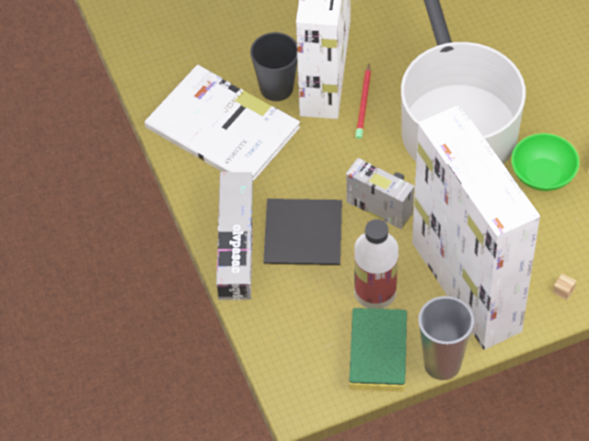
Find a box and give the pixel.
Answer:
(321,55)

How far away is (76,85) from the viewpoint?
3623 millimetres

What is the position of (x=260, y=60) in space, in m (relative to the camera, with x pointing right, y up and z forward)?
(-0.048, 0.230, 2.674)

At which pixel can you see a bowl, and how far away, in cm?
[545,162], 261.4 cm

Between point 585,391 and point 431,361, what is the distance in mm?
903

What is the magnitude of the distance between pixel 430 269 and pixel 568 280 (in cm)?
18.5

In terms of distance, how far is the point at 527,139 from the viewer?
2603 millimetres

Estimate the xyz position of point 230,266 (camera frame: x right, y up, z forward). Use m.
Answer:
(-0.085, -0.062, 2.487)

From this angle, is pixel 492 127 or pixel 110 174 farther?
pixel 110 174

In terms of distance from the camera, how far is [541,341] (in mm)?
2461

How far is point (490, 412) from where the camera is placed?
3.209 meters

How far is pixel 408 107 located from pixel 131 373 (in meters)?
0.870

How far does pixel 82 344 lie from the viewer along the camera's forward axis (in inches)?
130.04

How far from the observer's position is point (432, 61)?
2.633 meters

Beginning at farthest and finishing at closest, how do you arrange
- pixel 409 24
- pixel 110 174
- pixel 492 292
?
1. pixel 110 174
2. pixel 409 24
3. pixel 492 292

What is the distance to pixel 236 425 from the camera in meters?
3.207

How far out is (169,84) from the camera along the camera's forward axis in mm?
2712

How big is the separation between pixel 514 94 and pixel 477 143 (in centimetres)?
34.6
